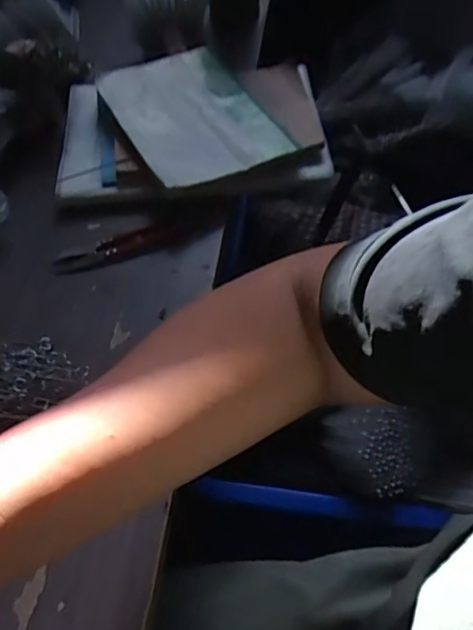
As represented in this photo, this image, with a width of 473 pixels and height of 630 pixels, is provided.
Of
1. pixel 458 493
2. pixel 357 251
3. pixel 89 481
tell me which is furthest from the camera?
pixel 458 493

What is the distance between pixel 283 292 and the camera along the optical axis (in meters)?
0.317

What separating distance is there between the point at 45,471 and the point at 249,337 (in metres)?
0.116

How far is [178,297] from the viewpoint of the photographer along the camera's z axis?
481 mm

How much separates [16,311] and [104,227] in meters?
0.107

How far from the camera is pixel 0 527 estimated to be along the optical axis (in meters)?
0.233

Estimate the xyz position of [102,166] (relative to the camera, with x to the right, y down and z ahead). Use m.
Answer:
(-0.127, -0.140, 0.556)

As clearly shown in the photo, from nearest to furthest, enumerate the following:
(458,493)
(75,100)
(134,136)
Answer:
(458,493), (134,136), (75,100)

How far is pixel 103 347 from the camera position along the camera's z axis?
0.460m

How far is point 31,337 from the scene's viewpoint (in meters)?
0.471

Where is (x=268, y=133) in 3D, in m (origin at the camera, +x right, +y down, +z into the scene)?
(0.030, -0.171, 0.556)

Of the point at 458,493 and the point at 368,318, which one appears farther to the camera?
the point at 458,493

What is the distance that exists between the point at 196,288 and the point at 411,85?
20.50 inches

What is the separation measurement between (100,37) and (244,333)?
535 mm

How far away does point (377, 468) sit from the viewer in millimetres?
496

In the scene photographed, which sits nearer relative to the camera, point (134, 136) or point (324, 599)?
point (324, 599)

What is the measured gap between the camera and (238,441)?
0.308 metres

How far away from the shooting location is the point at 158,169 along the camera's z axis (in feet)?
1.731

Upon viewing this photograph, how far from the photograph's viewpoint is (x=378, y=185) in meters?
0.709

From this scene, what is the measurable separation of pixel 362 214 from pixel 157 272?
29.9 cm

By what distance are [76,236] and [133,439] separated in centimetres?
30.4

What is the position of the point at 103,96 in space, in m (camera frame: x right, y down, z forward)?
(-0.133, -0.219, 0.592)
